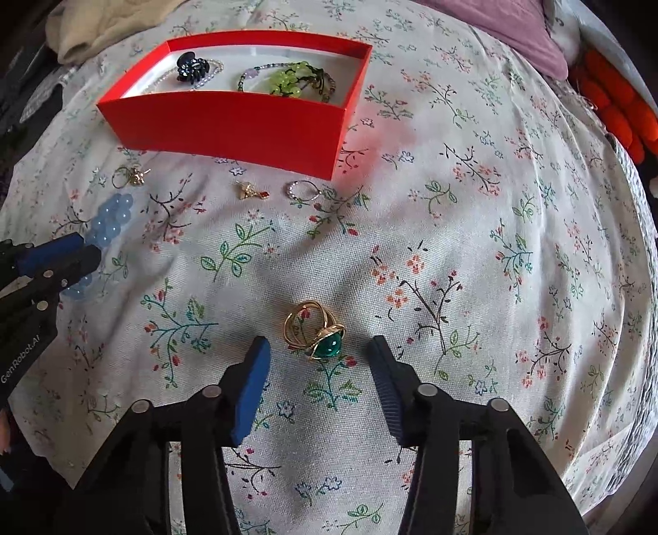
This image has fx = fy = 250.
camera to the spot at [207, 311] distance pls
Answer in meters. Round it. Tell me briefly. The spot at [207, 311] has a depth from the camera of 0.14 m.
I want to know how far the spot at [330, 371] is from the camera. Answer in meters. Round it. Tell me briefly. From where the picture was taken, the spot at [330, 371] is about 0.13 m away.
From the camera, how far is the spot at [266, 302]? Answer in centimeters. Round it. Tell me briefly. The camera sees the spot at [266, 302] at a depth of 14 cm.
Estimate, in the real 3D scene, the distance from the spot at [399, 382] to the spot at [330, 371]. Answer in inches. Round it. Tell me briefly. The distance of the spot at [399, 382] from the spot at [330, 371] is about 2 in.
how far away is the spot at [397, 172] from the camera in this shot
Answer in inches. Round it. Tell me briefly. The range from the camera to the spot at [397, 172] is 6 in.
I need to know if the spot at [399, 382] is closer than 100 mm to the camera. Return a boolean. True
